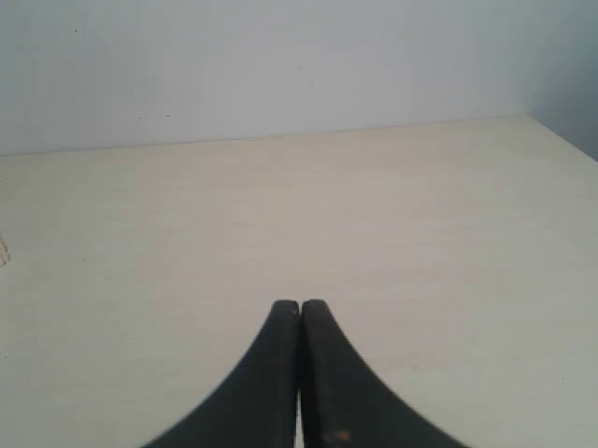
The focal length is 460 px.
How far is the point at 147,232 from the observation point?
18.41 inches

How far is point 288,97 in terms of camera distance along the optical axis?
0.62 meters

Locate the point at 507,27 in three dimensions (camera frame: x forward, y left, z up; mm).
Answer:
(595, -269, 230)

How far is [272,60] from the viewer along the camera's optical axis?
0.59 meters

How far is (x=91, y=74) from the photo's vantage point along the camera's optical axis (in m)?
0.59

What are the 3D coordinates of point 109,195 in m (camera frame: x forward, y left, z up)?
(0.534, 0.217, 0.013)

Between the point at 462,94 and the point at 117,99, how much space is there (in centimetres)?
46.6

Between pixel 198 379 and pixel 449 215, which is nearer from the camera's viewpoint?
pixel 198 379

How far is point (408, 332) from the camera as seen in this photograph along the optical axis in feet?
1.12

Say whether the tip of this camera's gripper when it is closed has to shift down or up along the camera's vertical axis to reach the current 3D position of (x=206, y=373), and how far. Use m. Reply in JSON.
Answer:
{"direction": "down", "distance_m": 0.084}

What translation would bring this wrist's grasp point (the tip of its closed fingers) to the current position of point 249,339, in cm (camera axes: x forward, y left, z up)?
(22.4, 3.6, -6.7)

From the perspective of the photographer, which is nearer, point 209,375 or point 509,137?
point 209,375

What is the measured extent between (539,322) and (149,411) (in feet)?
0.93

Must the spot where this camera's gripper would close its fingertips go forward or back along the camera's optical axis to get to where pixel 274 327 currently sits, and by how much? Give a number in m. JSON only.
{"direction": "back", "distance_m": 0.021}

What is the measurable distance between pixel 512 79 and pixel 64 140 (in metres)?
0.62

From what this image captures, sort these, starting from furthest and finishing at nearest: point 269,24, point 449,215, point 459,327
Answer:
point 269,24
point 449,215
point 459,327

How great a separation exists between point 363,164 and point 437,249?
0.588 ft

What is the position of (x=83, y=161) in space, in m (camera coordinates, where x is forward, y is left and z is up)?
(0.615, 0.284, 0.061)

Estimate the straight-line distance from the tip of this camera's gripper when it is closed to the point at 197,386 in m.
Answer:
0.22

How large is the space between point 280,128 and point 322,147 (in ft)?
0.24

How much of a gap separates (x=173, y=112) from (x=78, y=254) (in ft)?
0.83

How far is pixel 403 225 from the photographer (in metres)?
0.46

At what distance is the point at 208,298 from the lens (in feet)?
1.26

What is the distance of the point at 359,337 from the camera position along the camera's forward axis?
0.34 m

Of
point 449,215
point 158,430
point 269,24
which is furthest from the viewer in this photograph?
point 269,24

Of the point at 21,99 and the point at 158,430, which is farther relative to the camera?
the point at 21,99

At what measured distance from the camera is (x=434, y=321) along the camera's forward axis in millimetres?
350
